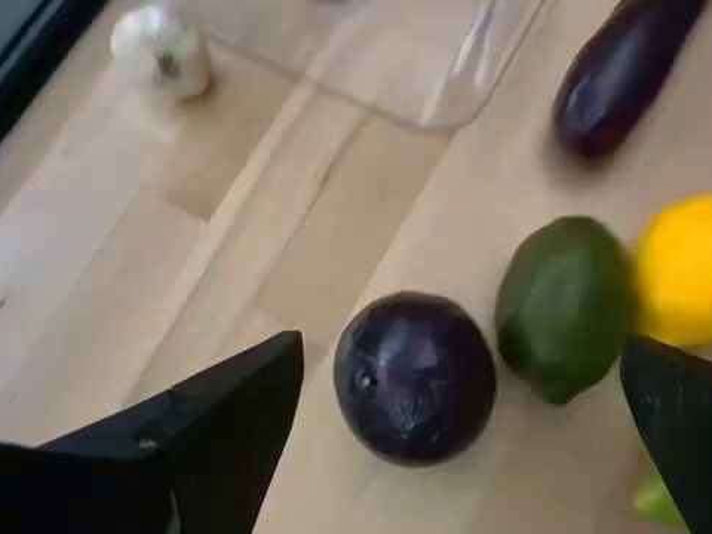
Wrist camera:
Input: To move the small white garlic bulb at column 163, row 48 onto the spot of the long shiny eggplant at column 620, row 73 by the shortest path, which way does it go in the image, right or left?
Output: right
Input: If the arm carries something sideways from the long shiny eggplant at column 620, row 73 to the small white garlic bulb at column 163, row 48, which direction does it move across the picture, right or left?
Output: left
